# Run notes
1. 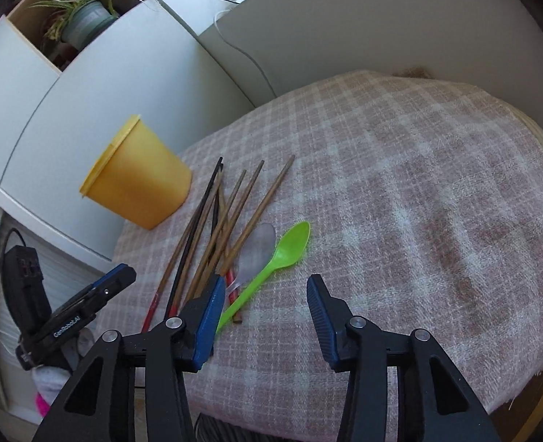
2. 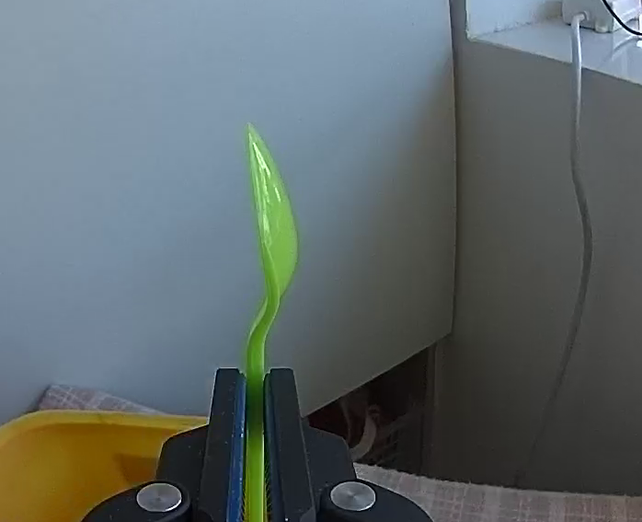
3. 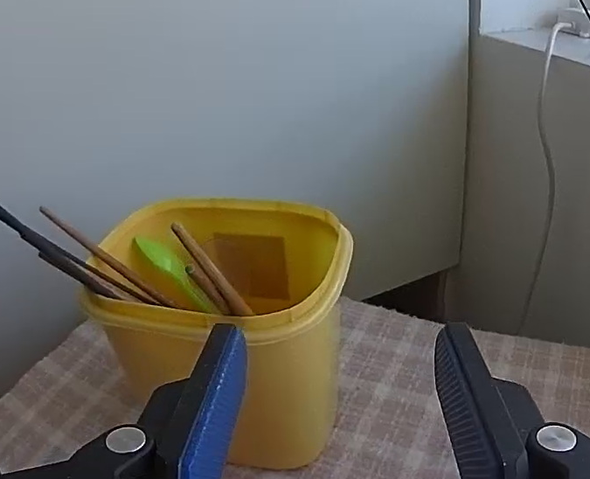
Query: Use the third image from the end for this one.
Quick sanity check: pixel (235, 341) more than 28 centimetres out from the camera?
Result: no
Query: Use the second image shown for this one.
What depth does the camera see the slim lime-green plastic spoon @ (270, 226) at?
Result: Roughly 11.4 centimetres.
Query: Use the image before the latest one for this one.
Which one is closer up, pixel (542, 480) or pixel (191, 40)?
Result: Pixel (191, 40), I think.
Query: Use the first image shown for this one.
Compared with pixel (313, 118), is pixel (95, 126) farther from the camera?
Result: yes
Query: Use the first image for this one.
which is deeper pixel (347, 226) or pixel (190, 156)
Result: Pixel (190, 156).
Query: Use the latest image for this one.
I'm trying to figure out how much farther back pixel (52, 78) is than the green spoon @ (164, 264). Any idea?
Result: Roughly 8.5 centimetres.
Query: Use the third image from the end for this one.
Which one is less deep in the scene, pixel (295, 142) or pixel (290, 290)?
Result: Pixel (290, 290), by the look of it.
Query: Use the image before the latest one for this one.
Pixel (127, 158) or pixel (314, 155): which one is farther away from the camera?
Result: Pixel (314, 155) is deeper.
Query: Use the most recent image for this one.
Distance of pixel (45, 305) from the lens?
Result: Pixel (45, 305) sits about 51.5 centimetres away.
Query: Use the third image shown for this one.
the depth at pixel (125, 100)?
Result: 45.3 centimetres from the camera.
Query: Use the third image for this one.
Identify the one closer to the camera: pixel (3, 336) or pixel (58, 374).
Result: Pixel (58, 374) is the nearer one.
